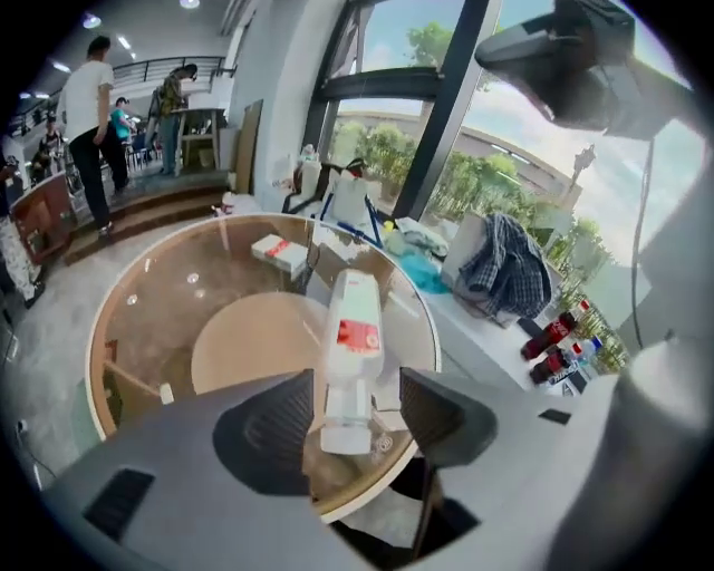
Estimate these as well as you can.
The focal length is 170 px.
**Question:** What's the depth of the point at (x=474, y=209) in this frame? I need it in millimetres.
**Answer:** It's about 552 millimetres away.

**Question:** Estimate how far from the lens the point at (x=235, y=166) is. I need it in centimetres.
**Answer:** Roughly 133.4 centimetres.

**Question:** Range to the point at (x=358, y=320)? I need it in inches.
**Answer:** Looks like 6.5 inches.

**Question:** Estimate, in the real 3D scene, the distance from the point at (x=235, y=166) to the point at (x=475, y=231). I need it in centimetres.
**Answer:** Looks like 221.1 centimetres.

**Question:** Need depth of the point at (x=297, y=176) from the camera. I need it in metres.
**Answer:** Its depth is about 0.737 metres.

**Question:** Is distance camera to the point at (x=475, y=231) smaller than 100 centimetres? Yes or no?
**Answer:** yes

